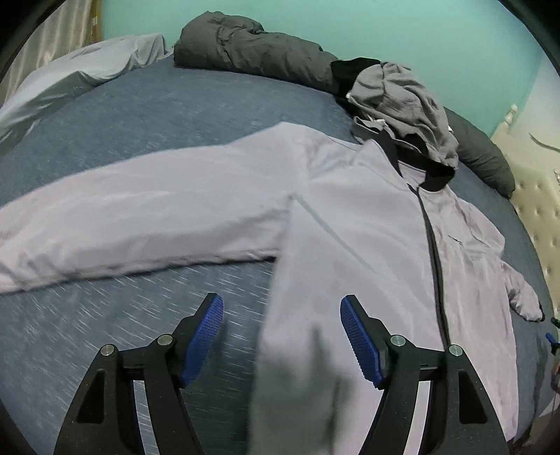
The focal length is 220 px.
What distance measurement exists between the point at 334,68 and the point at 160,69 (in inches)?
24.66

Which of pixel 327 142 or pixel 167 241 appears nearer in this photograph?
pixel 167 241

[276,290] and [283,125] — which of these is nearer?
[276,290]

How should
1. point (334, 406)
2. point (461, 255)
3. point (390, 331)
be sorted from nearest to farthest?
point (334, 406), point (390, 331), point (461, 255)

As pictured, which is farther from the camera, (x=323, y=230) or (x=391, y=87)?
(x=391, y=87)

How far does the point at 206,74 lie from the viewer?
52.4 cm

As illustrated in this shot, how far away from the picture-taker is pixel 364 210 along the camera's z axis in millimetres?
248

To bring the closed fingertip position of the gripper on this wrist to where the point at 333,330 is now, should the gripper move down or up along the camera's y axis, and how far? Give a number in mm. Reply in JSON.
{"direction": "down", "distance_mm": 45}

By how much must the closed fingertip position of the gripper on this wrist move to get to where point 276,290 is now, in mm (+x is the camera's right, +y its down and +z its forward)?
(-3, 11, 46)

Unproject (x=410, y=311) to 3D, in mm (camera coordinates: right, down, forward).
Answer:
(140, 82, 191)

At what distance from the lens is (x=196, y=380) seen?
4.87 inches

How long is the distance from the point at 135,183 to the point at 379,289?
10.92 inches

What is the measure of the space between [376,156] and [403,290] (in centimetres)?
23.5

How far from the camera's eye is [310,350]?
0.504 ft

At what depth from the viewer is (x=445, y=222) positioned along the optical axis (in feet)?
1.024

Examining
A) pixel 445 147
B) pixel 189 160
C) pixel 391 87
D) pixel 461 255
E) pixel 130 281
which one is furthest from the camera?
pixel 445 147

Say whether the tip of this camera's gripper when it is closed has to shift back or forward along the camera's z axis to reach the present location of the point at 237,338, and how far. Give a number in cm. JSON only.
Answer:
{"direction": "forward", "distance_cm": 2.3}

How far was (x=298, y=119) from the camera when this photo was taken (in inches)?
16.21

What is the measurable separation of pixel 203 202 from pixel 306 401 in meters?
0.192

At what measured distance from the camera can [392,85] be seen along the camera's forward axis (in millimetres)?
413

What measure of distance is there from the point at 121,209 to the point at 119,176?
0.065 m

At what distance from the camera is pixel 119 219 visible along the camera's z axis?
0.146 m

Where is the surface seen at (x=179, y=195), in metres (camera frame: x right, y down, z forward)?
(-0.097, -0.038, 0.187)

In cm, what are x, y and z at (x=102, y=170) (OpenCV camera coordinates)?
(-21.2, -7.7, 17.9)

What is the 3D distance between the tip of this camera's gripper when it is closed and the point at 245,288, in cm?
5.9

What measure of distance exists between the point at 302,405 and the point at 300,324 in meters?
0.069

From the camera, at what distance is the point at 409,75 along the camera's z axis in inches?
15.67
